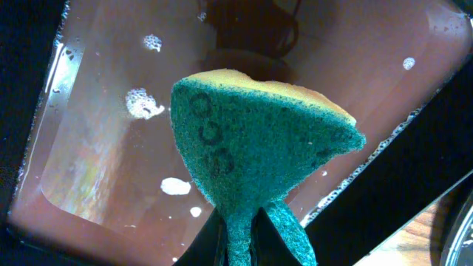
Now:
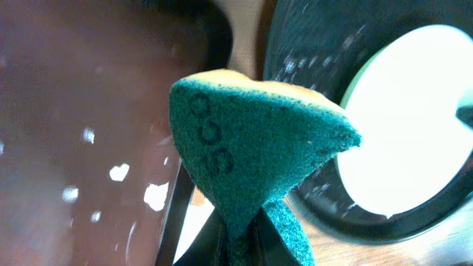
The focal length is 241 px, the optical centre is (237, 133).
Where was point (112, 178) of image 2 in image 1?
hidden
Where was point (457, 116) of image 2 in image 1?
out of view
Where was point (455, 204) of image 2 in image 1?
out of view
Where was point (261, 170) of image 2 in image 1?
moved
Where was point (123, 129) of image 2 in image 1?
hidden
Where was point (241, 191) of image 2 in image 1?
moved
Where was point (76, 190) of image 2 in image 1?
hidden
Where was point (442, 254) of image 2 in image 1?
out of view
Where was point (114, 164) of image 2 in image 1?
hidden
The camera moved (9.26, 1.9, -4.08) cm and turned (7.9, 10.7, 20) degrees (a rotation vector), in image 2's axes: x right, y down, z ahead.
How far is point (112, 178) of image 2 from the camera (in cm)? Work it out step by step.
Same point in image 1: hidden, so can't triangulate
Depth ≈ 18.2 cm
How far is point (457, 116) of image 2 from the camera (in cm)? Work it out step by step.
Same point in image 1: out of view, so can't triangulate
Depth ≈ 26.5 cm
